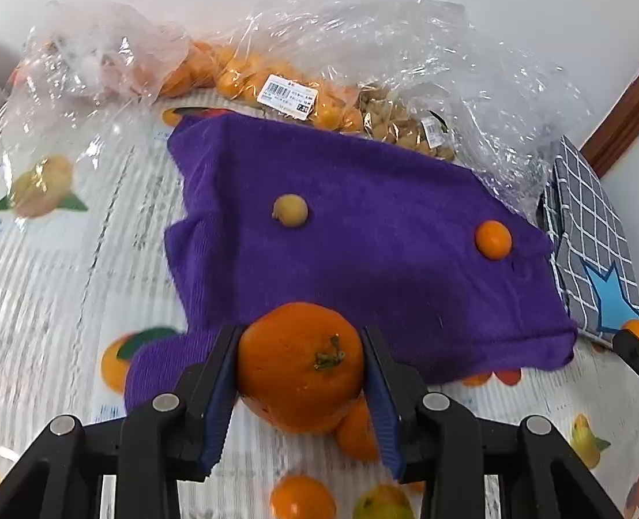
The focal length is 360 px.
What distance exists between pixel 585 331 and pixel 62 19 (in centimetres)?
63.7

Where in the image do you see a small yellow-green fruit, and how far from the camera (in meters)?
(289, 210), 0.258 meters

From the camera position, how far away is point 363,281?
0.871ft

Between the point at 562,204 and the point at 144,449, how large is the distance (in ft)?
1.632

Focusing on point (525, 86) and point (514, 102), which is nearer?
point (525, 86)

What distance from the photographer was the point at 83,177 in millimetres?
232

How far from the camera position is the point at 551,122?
308 mm

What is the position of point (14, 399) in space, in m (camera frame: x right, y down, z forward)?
(-0.174, 0.085, 0.135)

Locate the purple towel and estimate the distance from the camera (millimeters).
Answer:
(363,249), 284 millimeters

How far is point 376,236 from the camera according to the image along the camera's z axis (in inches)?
11.69

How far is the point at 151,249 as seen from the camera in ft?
0.734

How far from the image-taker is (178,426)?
73 mm

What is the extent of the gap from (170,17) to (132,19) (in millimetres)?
108

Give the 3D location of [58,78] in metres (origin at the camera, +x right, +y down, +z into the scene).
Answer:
(-0.221, -0.153, 0.211)

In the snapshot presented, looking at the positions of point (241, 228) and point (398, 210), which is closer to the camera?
point (241, 228)

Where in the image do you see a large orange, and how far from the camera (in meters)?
[300, 364], 0.099 meters

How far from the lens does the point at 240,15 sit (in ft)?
1.098

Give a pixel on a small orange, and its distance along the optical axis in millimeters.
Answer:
(493, 239), 321 millimeters

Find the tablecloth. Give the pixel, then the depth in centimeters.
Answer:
[17,307], 16.3 centimeters

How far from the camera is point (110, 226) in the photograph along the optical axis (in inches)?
8.64

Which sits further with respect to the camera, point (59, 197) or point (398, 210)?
point (398, 210)

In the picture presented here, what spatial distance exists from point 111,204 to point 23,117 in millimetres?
110
